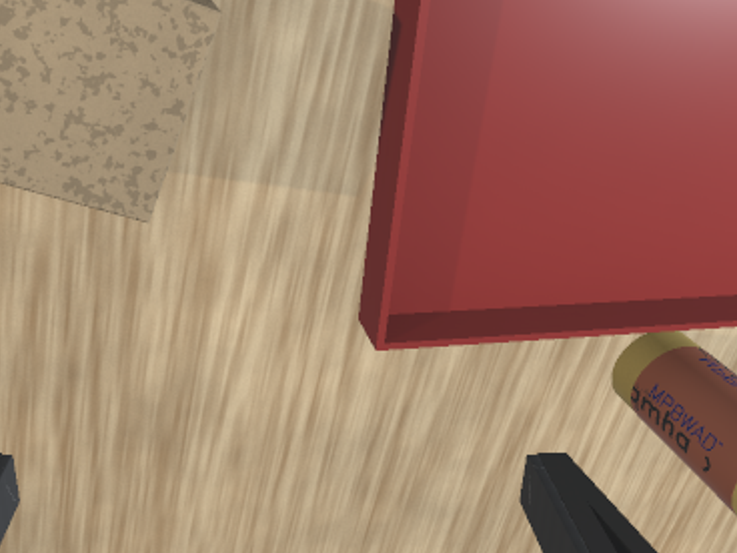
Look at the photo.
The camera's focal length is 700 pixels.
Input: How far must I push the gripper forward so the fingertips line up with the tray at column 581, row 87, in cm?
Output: The tray at column 581, row 87 is 19.2 cm ahead.
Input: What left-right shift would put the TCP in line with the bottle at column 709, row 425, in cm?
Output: Something like 18.1 cm right.
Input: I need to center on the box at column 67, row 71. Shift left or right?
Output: left
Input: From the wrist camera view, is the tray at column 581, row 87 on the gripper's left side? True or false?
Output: False
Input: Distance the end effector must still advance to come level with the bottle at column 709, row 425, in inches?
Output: Something like 6.2 in.
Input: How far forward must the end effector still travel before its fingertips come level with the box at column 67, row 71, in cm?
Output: Approximately 11.1 cm.
